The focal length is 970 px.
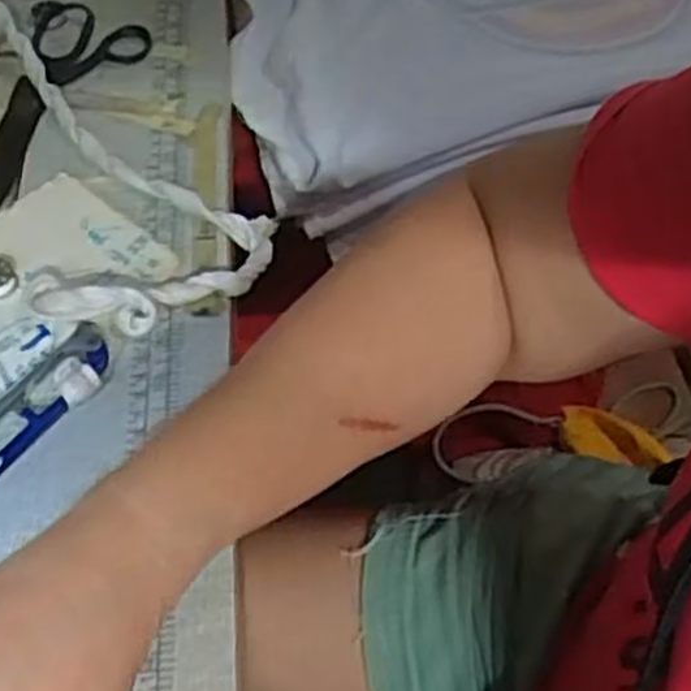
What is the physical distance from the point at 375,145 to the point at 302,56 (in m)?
0.089

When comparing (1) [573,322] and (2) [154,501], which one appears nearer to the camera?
(2) [154,501]

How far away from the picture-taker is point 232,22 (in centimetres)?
64.7

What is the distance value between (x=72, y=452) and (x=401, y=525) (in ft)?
0.727

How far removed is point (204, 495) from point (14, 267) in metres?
0.239

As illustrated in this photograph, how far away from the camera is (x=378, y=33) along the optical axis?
0.667 m

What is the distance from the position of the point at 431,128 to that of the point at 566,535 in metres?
0.271

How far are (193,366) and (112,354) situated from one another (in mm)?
39

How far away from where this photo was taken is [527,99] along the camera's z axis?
647 mm

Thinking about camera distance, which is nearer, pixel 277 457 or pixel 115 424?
pixel 277 457

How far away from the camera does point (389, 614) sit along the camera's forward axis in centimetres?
54.7

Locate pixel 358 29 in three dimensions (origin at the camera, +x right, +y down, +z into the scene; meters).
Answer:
(0.009, -0.223, 0.667)

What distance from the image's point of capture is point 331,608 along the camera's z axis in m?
0.569

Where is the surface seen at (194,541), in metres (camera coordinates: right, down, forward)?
(-0.045, 0.058, 0.294)

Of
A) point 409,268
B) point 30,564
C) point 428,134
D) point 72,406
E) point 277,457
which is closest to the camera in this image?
point 30,564

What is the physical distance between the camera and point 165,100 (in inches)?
22.34

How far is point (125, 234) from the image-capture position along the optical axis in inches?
19.55

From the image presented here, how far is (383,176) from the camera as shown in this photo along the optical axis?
0.622m

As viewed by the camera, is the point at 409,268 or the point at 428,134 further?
the point at 428,134

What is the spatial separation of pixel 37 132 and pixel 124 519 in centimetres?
33.2

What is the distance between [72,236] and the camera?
0.497m

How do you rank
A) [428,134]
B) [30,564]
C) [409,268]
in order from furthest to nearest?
1. [428,134]
2. [409,268]
3. [30,564]

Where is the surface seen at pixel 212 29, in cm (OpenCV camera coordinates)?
(-8.8, -21.0, 63.0)
